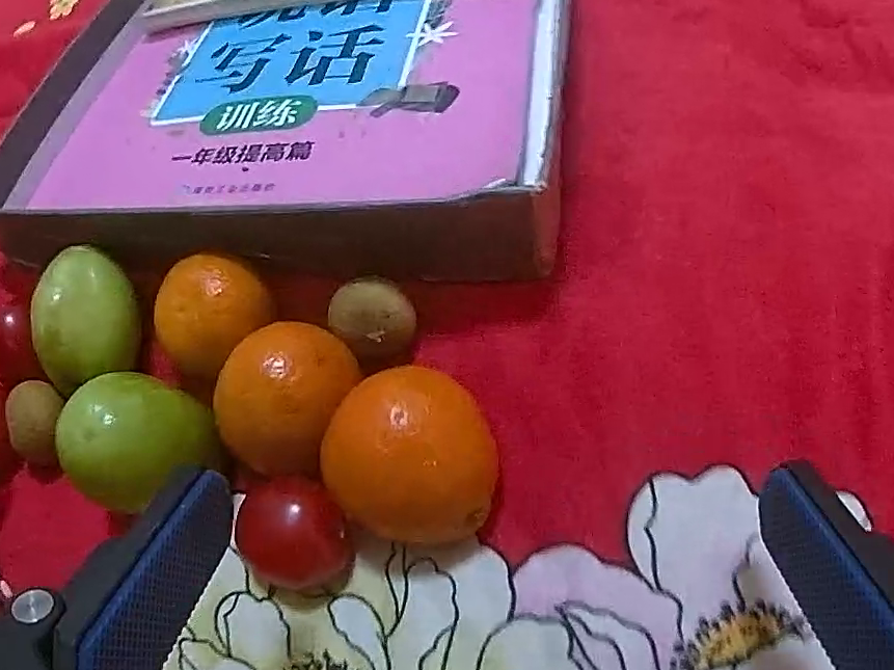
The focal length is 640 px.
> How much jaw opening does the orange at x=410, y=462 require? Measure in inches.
1.5 inches
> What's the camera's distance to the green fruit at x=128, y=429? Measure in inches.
5.1 inches
